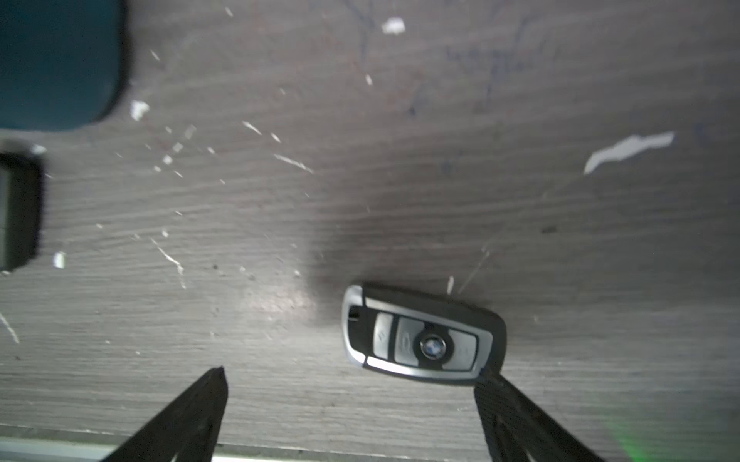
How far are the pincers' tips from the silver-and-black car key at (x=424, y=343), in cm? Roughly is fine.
around 4 centimetres
